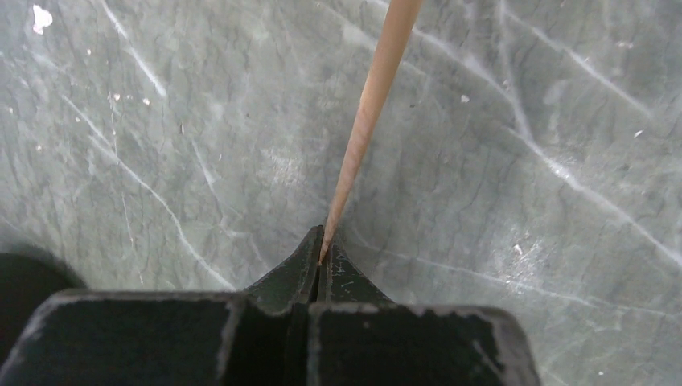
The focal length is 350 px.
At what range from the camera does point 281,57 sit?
5.39 inches

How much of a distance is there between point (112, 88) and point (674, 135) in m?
0.223

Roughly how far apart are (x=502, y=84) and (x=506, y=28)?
1.8 cm

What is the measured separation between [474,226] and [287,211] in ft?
0.258

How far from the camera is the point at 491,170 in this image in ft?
0.427

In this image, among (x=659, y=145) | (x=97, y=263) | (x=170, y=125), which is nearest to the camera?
(x=659, y=145)

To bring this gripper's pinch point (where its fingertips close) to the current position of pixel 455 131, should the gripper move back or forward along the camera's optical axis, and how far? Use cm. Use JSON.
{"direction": "back", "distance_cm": 2.0}

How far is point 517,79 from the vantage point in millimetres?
120

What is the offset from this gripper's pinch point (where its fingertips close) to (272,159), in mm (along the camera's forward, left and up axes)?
(1, 23, 33)

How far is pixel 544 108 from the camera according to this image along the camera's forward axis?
120mm

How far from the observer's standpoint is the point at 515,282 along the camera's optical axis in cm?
14.0

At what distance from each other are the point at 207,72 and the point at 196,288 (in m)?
0.107

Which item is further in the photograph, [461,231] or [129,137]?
[129,137]

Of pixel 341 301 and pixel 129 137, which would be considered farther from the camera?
pixel 129 137

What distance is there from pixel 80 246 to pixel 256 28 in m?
0.156

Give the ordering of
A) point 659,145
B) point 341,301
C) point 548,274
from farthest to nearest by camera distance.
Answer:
point 548,274 > point 659,145 > point 341,301

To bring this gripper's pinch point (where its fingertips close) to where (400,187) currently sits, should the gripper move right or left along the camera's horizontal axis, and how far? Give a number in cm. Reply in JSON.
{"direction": "right", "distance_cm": 3.1}

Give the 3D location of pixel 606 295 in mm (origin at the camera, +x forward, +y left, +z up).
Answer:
(133, -103, -39)

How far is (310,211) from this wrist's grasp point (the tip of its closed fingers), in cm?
1.3

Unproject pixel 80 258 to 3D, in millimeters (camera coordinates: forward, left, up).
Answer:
(194, 146, -36)

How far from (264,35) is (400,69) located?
0.181 feet

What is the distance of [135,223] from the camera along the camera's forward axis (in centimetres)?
17.7

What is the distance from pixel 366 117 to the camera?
136 millimetres

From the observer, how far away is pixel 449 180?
13.5 centimetres

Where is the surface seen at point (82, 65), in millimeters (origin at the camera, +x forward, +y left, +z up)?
(159, 120, 60)

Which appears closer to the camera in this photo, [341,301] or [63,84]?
[341,301]

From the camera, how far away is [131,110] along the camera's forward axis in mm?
160
